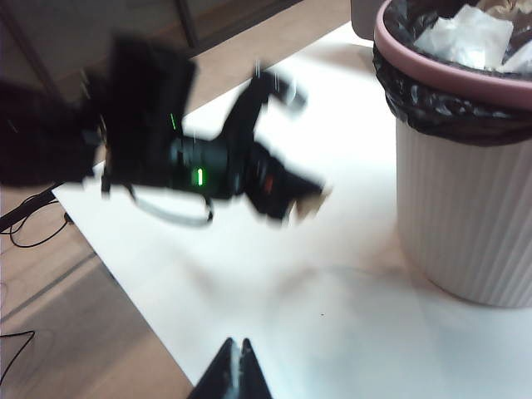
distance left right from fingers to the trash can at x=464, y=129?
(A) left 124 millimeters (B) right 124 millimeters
(B) right 124 millimeters
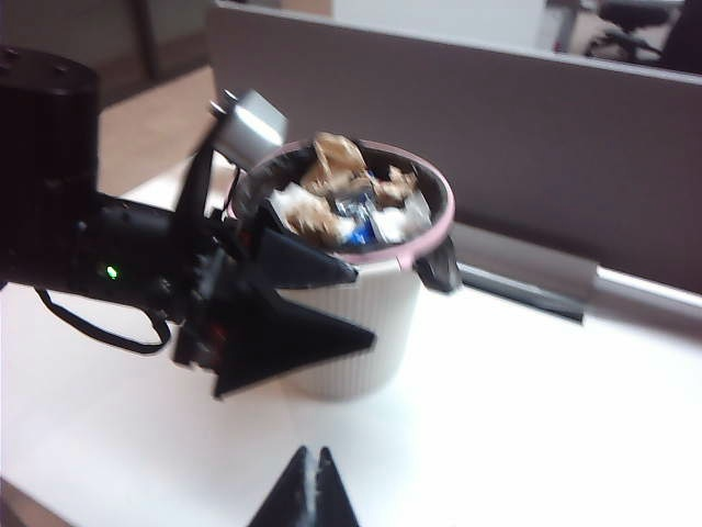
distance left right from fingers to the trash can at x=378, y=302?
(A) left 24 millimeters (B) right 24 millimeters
(B) right 24 millimeters
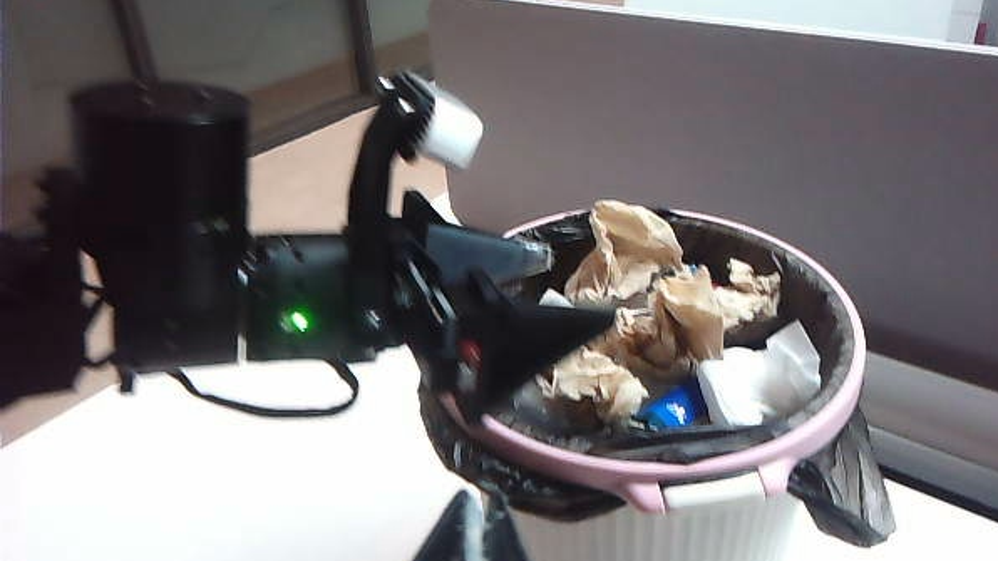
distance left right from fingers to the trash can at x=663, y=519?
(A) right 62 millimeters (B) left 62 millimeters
(A) right 62 millimeters
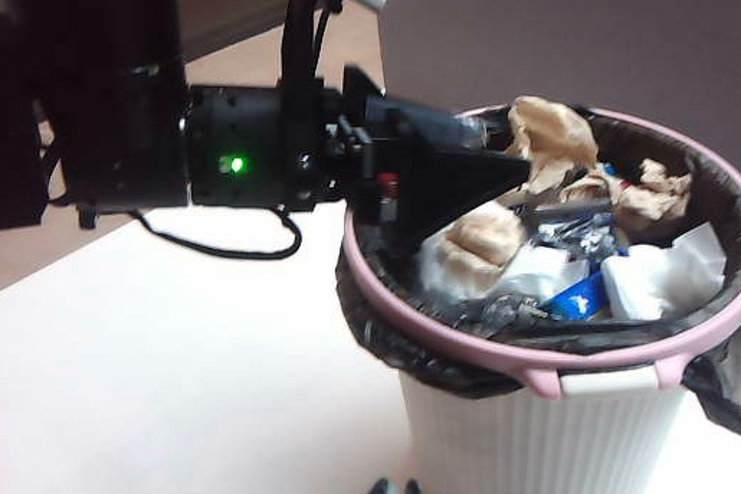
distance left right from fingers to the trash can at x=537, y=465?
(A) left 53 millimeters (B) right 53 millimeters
(B) right 53 millimeters
